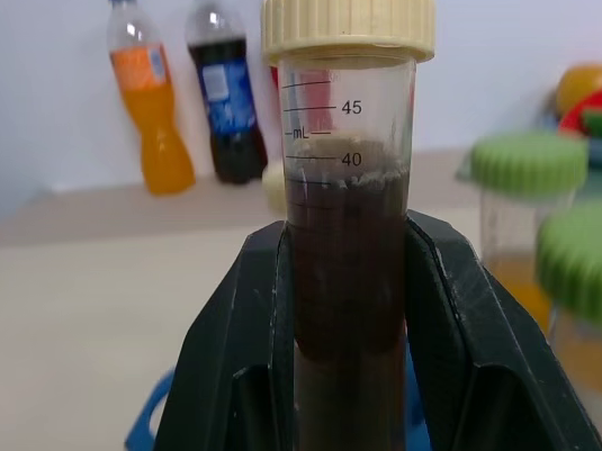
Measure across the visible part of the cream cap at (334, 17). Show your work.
True size ~ 3.0 cm
Edges: (262, 19), (433, 16)
Size in the image = sqrt((433 - 262)**2 + (19 - 16)**2) = 171 px
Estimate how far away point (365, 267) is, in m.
0.083
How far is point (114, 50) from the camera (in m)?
0.502
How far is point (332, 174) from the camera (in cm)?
8.1
